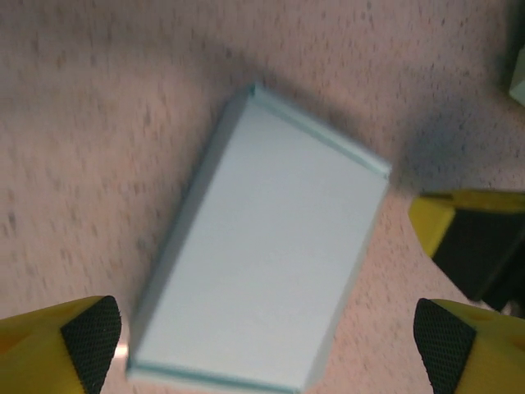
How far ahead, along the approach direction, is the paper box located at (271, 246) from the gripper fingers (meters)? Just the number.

0.075

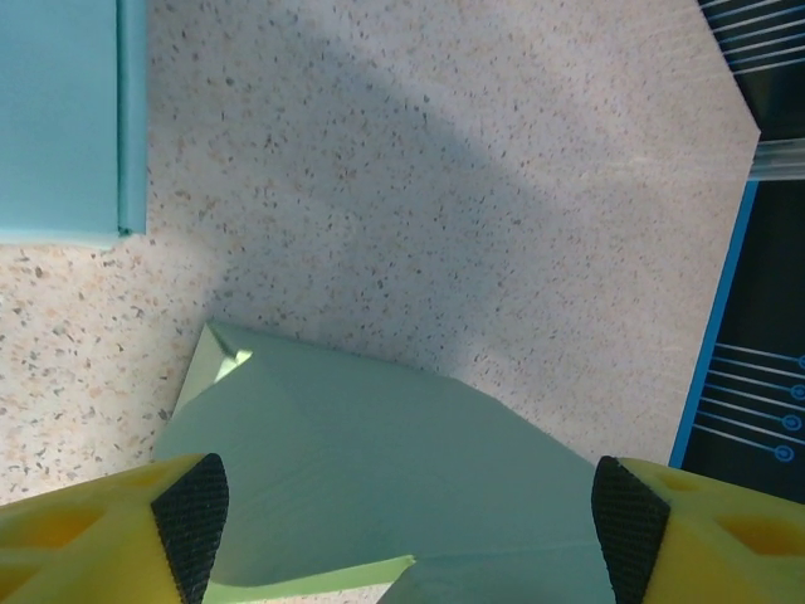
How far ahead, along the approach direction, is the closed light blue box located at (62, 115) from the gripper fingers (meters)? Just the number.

0.077

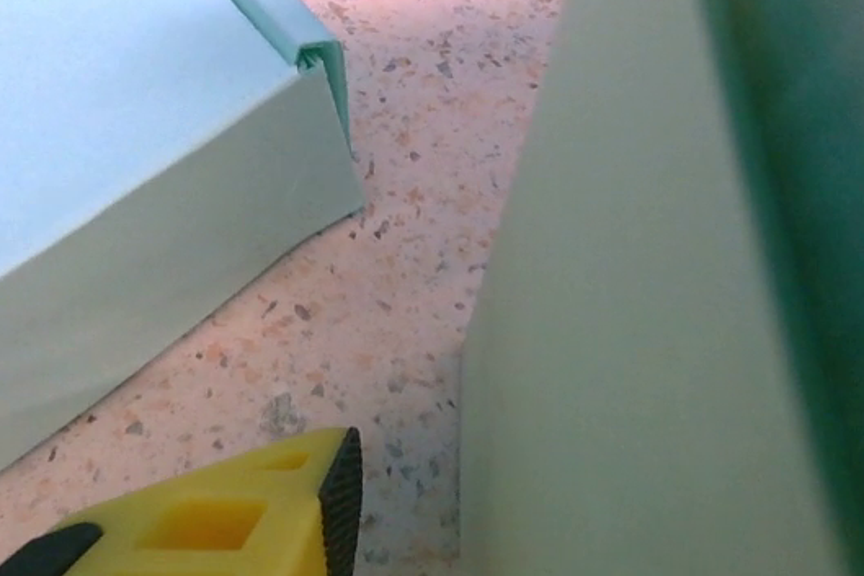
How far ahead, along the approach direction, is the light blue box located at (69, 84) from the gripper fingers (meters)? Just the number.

0.019

